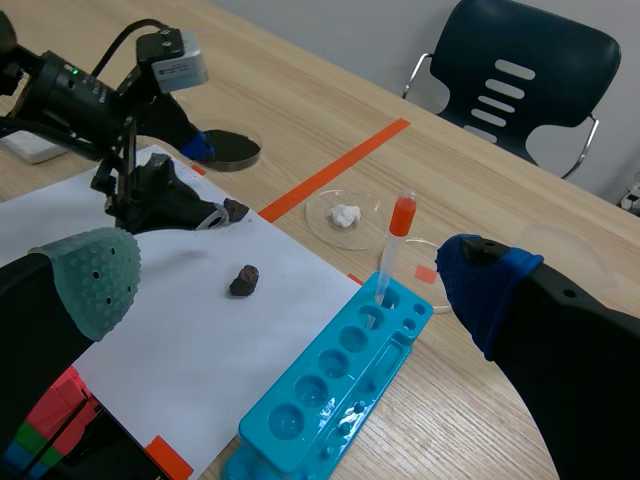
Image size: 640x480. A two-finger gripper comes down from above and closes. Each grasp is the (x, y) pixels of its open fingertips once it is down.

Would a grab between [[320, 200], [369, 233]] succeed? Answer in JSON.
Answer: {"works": true}

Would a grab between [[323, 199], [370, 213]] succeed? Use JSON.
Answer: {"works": false, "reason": "slips"}

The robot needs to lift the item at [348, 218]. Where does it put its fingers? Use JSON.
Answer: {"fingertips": [[319, 210], [368, 225]]}

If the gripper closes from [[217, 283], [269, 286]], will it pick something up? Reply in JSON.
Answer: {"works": true}

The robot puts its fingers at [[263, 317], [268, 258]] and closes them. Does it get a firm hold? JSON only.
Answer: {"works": false, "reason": "slips"}

